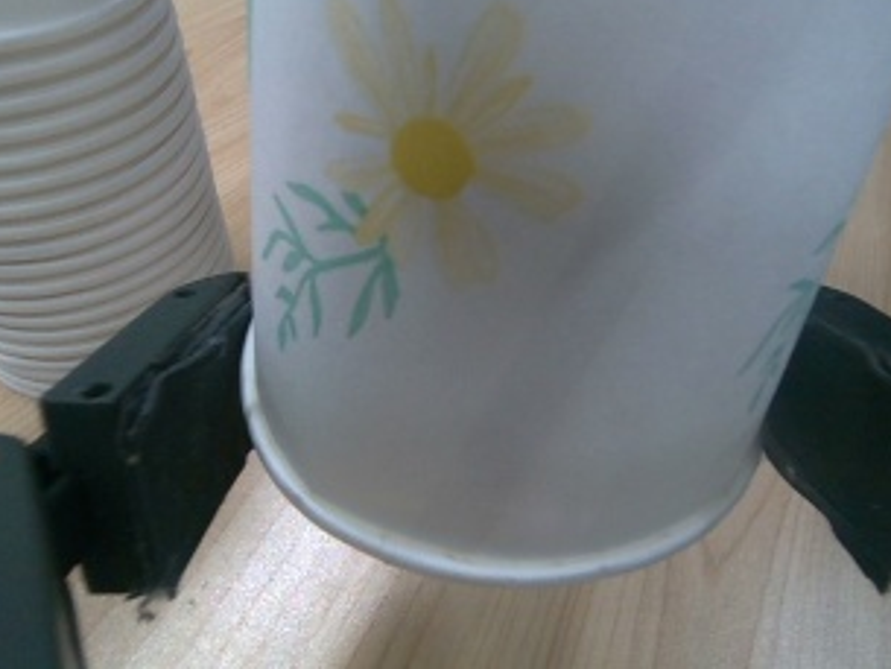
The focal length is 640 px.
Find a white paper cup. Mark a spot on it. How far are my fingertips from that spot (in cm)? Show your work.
Where the fingertips would meet: pixel (521, 330), depth ~ 11.2 cm
White paper cup: pixel (565, 150), depth ~ 5.2 cm
Forward = object depth - fingertip depth = 5.2 - 11.2 = -6.0 cm
Right of the fingertips ~ -0.2 cm
Down from the fingertips ~ -1.6 cm
Total distance = sqrt(forward**2 + right**2 + down**2) = sqrt((-6.0)**2 + (-0.2)**2 + (-1.6)**2) = 6.2 cm
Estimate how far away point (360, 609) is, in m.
0.141
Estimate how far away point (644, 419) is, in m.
0.066
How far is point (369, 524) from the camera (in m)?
0.076
